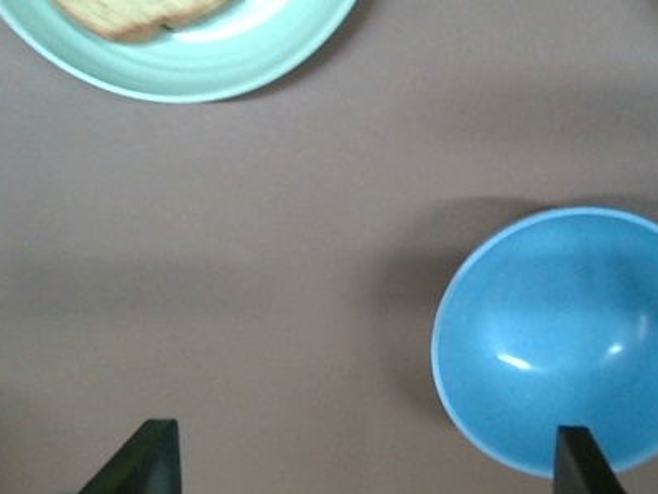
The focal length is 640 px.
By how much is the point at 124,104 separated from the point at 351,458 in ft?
0.763

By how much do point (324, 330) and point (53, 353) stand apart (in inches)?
6.12

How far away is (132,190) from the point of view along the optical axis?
13.82 inches

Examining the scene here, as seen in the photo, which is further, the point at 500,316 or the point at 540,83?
the point at 500,316

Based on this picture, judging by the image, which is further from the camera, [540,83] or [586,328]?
[586,328]

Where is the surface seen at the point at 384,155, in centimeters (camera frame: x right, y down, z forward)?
(2.9, -4.7, 32.8)

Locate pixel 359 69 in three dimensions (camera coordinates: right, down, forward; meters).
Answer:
(0.016, -0.089, 0.318)

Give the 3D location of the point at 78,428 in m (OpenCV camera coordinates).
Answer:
(-0.144, 0.105, 0.395)

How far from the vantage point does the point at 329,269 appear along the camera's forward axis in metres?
0.348

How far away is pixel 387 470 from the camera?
0.377 m

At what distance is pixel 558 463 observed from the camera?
0.468ft

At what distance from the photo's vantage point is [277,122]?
0.331 meters

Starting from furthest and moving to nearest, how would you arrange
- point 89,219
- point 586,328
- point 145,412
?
point 145,412 → point 89,219 → point 586,328

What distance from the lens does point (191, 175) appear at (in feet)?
1.130

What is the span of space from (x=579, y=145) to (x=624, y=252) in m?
0.059

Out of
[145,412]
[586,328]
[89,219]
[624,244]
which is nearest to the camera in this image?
[624,244]

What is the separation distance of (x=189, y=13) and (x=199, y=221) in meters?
0.106

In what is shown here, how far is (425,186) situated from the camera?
0.329 m

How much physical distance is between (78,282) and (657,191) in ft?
1.037

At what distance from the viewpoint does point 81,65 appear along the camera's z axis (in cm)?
31.9

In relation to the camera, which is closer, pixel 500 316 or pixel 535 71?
pixel 535 71

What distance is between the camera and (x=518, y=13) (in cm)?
30.0

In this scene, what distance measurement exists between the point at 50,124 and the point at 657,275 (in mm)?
322
